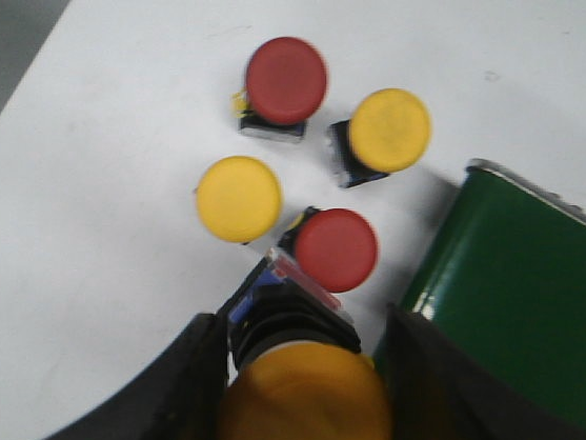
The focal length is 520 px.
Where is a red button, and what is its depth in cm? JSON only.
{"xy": [286, 74], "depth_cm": 23.2}
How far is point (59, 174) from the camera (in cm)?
29.0
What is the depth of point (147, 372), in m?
0.090
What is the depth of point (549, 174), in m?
0.330
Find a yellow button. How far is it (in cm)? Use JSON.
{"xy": [239, 190], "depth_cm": 22.8}
